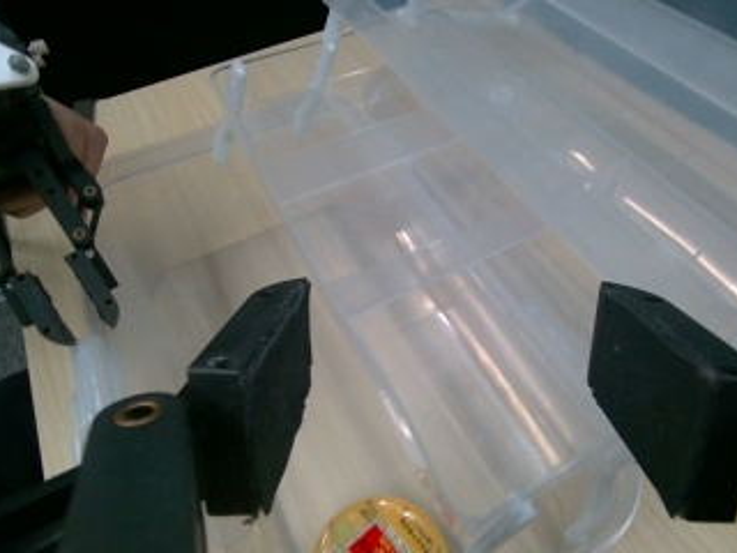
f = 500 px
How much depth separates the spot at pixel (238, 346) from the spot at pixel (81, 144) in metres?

0.198

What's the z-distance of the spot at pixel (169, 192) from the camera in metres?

0.464

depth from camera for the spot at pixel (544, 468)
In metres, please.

0.285

